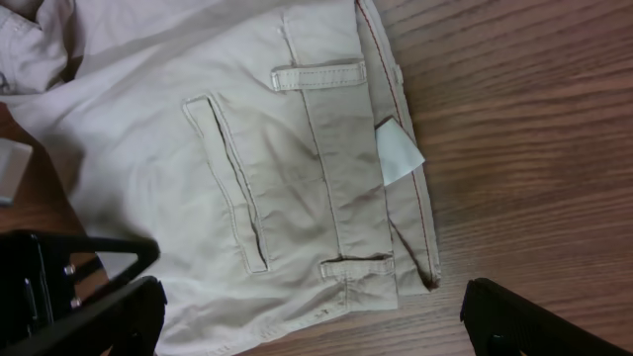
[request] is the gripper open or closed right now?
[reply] The gripper is open.
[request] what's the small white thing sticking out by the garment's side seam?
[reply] a white tag
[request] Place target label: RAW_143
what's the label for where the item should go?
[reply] The place target label is RAW_143.
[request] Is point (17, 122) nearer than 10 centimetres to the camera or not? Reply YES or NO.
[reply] NO
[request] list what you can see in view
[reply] A beige garment with a white tag on a wooden surface, plus black gripper parts at the edges.
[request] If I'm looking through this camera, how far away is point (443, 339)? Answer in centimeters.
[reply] around 27.6 centimetres
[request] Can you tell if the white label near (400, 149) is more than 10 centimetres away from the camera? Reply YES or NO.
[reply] YES
